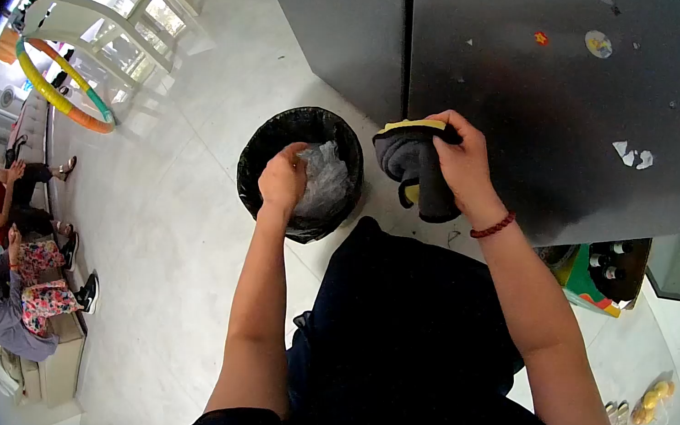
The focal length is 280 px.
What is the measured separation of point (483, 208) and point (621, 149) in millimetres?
173

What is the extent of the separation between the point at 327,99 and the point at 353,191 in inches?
18.42

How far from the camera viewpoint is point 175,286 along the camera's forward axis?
0.927 meters

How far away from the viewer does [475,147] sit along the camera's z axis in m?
0.284

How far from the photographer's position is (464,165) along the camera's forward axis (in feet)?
0.937

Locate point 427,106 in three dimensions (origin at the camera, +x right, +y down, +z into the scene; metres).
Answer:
(0.183, -0.234, 0.563)

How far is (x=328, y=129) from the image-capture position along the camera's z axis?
0.575 m

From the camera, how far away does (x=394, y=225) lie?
31.11 inches

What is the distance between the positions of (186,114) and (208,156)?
0.981ft

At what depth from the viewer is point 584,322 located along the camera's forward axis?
646mm

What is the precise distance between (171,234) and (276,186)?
2.515 ft

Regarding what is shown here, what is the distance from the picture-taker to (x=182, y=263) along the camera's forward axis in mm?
921

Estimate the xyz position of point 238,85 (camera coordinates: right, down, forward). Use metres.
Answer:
(-0.415, -0.504, 0.997)

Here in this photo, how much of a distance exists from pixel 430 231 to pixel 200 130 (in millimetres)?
920

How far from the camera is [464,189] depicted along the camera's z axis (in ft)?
0.948

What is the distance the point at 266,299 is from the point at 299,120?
1.245 ft

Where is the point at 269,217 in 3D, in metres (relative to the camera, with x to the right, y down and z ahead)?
(-0.103, 0.007, 0.404)

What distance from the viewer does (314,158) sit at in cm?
61.3
